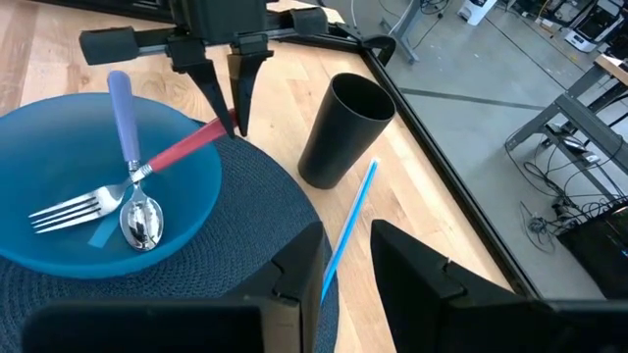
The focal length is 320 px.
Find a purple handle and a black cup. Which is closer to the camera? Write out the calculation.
Purple handle: pixel (119, 79), depth: about 25.3 cm
Black cup: pixel (349, 130), depth: about 32.5 cm
Comparison: 25.3 < 32.5
Closer to the camera: purple handle
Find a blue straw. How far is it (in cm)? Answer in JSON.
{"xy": [349, 224], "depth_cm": 38.3}
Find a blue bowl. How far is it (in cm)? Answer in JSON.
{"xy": [62, 160], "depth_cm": 27.9}
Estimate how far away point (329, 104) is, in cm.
32.3
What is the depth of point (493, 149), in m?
2.420
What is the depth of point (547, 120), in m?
2.286
